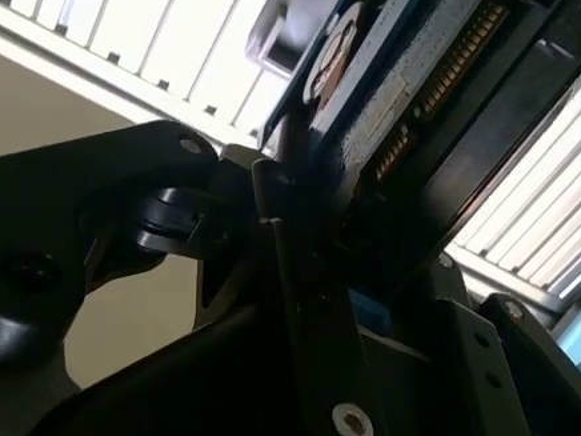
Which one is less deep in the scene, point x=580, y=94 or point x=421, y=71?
point x=421, y=71
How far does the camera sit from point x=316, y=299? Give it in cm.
8.6 cm
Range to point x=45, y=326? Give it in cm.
6.7 cm
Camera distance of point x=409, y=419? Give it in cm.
8.3 cm
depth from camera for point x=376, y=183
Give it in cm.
11.2 cm
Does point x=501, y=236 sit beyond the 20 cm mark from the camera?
yes
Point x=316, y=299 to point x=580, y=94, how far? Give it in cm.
39.5 cm
